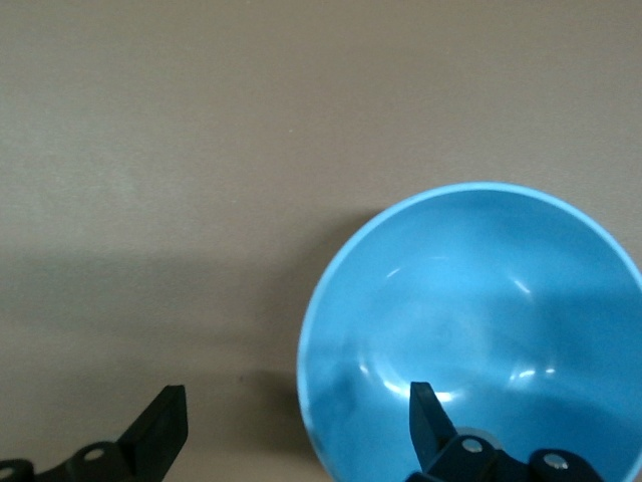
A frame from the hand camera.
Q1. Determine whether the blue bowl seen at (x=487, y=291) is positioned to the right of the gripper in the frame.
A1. yes

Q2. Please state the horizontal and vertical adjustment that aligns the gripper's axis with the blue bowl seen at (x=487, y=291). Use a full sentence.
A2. It's 9 centimetres to the right and 4 centimetres up in the gripper's frame.

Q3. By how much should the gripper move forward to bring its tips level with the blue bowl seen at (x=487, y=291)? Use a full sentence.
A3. The along-axis distance from the fingertips to the blue bowl seen at (x=487, y=291) works out to 2 centimetres.

